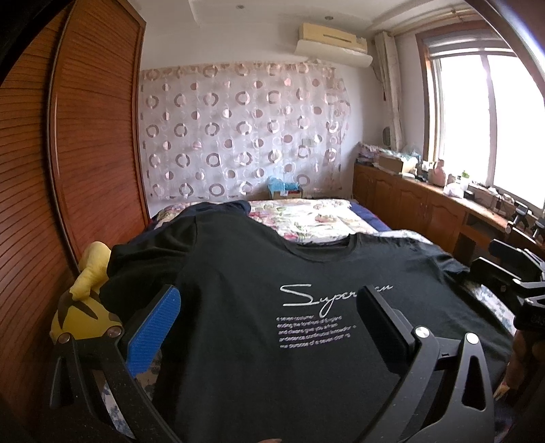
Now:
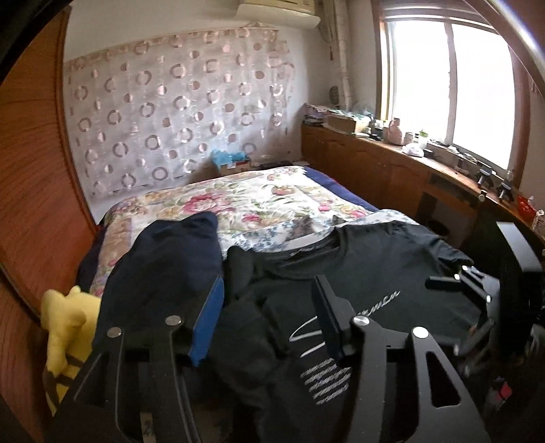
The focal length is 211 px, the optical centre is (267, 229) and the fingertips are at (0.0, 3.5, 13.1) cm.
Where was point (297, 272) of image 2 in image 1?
[303, 254]
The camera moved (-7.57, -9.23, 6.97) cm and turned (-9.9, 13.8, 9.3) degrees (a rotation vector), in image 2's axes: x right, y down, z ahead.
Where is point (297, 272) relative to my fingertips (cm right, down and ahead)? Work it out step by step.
Same point in image 1: (303, 254)
Lens distortion: small
Corrected for the turn = (303, 254) rotated by (9.9, -13.8, -9.3) degrees = (252, 215)
Parallax in y = 215 - 272 = -57 px
Pixels from centre = 215 - 229 = -14 px
Depth = (focal length × move down - pixels from centre × move ahead) / parallax = (211 × (-9.23) - (-14) × 6.97) / (-57) = (-1947.53 - (-97.58)) / (-57) = -1849.95 / (-57) = 32.5 cm
Right of the camera ≈ 4.6 cm
Down from the camera ≈ 6.8 cm
From the fingertips = (right, down, depth) - fingertips = (4.6, 6.8, 32.5) - (0.0, 3.5, 13.1) = (4.6, 3.3, 19.4) cm
Between the fingers? no
